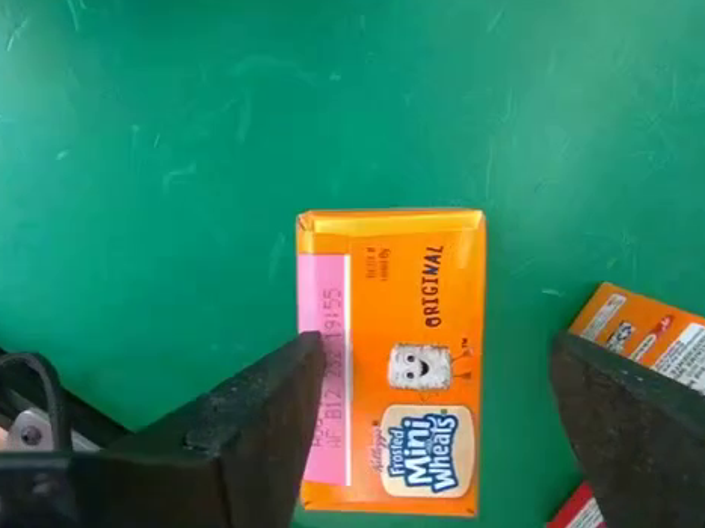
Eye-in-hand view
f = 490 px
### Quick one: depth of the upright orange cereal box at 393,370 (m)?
0.110 m

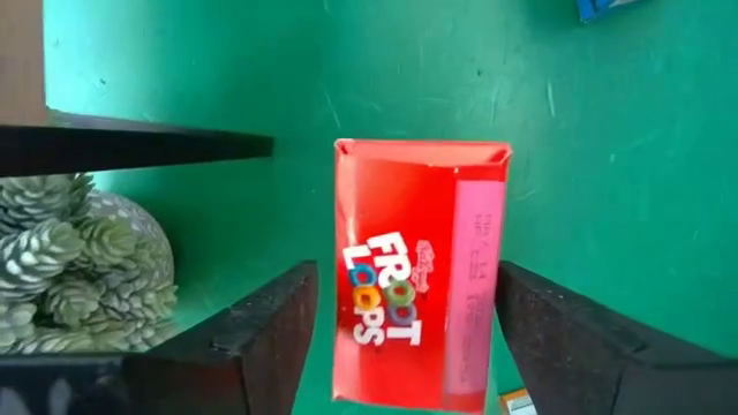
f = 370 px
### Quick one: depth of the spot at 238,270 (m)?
0.234 m

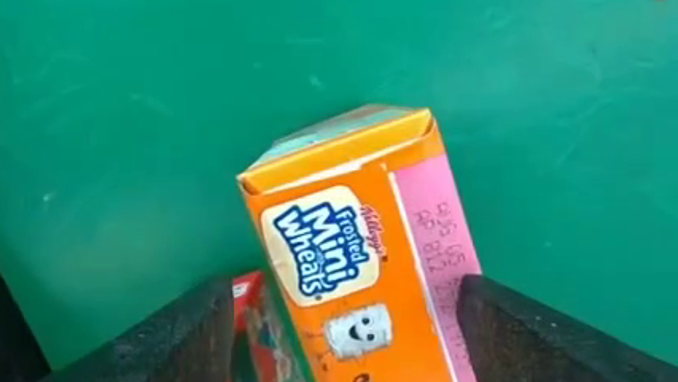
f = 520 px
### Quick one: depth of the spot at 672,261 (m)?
0.238 m

